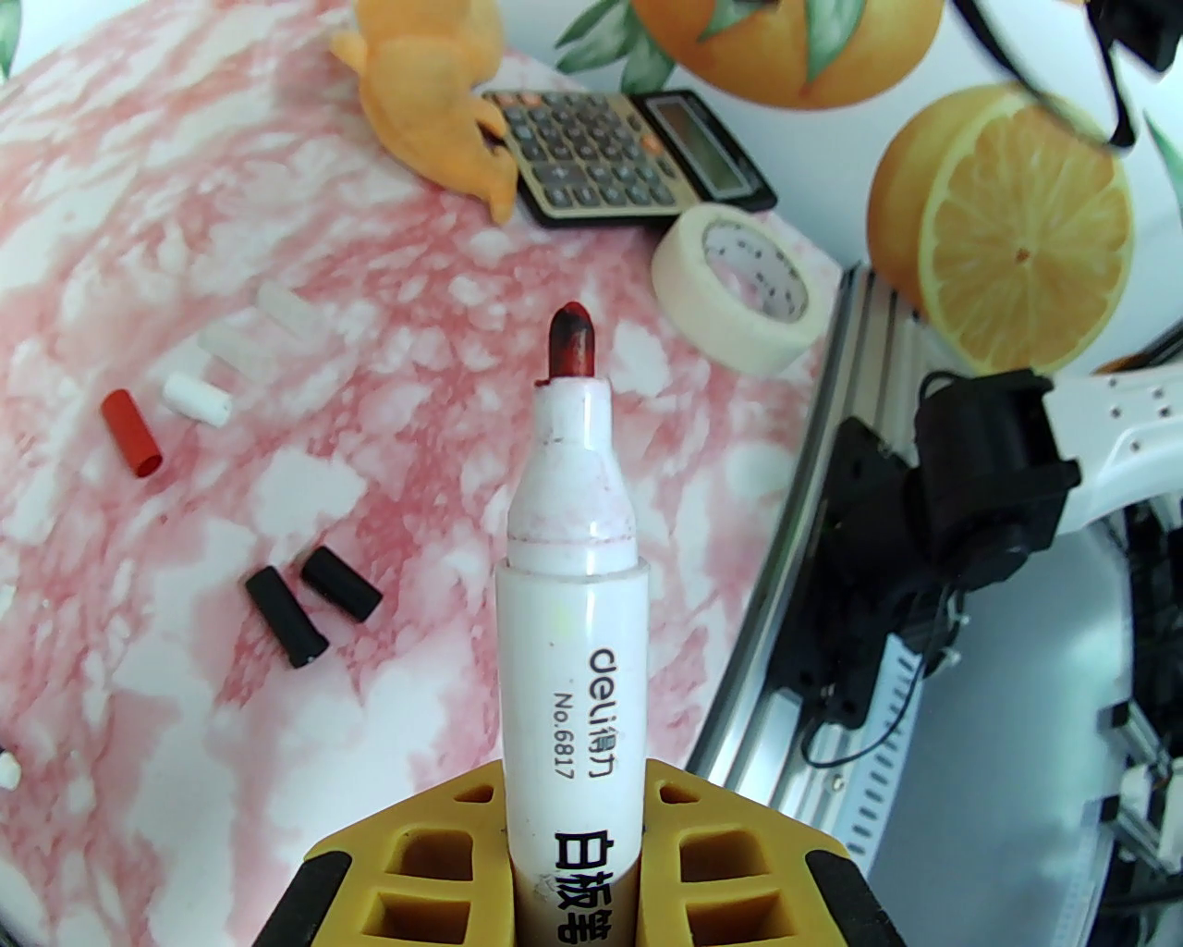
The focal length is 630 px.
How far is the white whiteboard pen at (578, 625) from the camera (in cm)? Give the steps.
True size ≈ 1.5 cm
Endpoints: (497, 625), (647, 625)
Size in pixels = 647 - 497 = 150 px
Distance from the camera = focal length * true size / size in pixels = 630 * 1.5 / 150 = 6.3 cm
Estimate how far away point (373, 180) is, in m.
0.322
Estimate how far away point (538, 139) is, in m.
0.372
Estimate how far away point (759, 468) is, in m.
0.342
